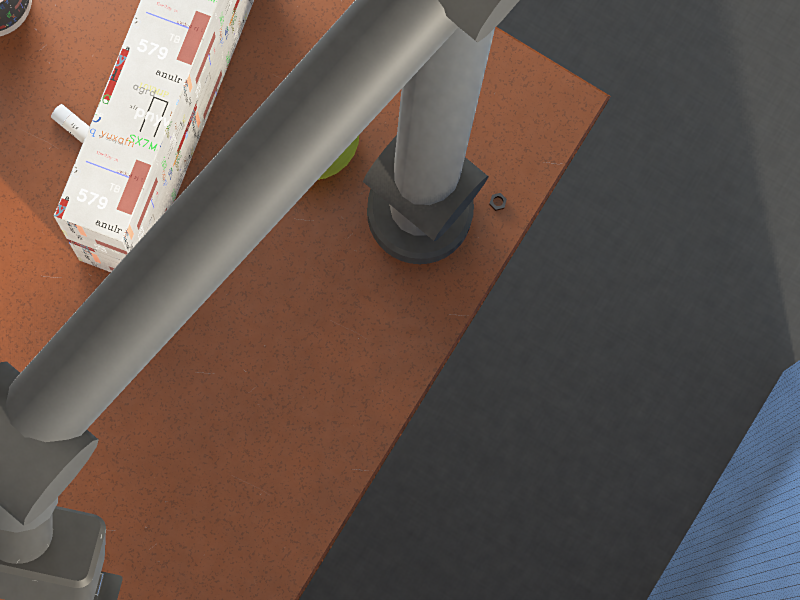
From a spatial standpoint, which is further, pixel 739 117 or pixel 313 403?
pixel 739 117

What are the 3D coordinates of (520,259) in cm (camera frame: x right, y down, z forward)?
(13.2, -4.4, 277.1)

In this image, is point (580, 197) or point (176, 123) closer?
point (176, 123)

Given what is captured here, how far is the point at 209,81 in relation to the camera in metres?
2.039

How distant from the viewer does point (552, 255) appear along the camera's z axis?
2773 millimetres

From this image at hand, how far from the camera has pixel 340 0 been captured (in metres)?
2.128

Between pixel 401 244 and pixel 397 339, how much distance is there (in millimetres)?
81

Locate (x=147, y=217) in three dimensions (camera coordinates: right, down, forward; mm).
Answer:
(-197, -64, 1976)

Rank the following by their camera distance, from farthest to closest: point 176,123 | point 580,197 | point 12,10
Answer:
point 580,197 > point 12,10 > point 176,123

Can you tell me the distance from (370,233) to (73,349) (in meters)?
0.682

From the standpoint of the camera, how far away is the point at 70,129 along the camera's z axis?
6.865ft

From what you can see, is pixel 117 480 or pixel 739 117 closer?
pixel 117 480

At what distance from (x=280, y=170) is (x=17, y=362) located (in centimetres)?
74.8

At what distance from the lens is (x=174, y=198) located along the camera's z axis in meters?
2.092

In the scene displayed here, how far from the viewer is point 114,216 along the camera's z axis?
1893 millimetres

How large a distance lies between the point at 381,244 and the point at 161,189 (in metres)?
0.196

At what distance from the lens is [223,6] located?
77.13 inches

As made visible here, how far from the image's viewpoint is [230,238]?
139.9 cm

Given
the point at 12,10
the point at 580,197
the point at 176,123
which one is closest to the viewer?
the point at 176,123

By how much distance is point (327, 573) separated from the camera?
2.713 metres

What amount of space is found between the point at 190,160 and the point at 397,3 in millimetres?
789

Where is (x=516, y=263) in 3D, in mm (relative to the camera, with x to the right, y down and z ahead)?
(127, -40, 2770)

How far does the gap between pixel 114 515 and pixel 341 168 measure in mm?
337
